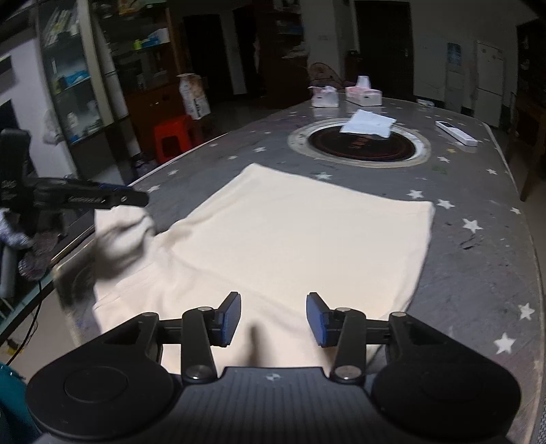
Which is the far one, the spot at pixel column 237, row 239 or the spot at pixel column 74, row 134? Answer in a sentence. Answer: Of the two, the spot at pixel column 237, row 239 and the spot at pixel column 74, row 134, the farther is the spot at pixel column 74, row 134.
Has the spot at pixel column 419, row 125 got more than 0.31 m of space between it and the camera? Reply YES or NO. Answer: YES
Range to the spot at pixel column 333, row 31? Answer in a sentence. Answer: From the viewpoint of this photo, the spot at pixel column 333, row 31 is 2.997 m away.
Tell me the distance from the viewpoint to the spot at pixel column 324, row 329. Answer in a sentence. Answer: The spot at pixel column 324, row 329 sits 0.095 m from the camera.
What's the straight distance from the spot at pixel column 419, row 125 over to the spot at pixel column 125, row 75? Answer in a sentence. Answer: The distance separating the spot at pixel column 419, row 125 and the spot at pixel column 125, row 75 is roughly 2.247 m.
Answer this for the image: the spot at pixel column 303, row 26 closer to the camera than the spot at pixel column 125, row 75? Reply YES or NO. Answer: NO
